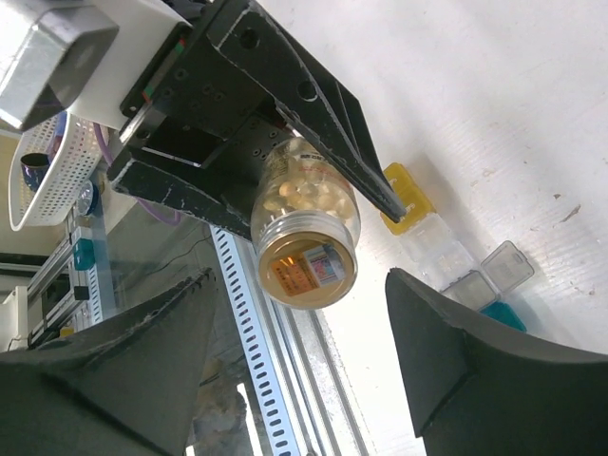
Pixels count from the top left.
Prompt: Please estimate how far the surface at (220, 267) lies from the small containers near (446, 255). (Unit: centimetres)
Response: 30.1 centimetres

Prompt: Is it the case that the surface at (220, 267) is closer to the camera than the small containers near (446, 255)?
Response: No

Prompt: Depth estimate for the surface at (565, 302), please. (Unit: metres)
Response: 0.262 metres

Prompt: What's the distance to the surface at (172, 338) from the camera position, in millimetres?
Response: 98 millimetres

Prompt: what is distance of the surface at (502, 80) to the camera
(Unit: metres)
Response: 0.308 metres

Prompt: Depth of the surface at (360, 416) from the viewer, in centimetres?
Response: 34.6 centimetres

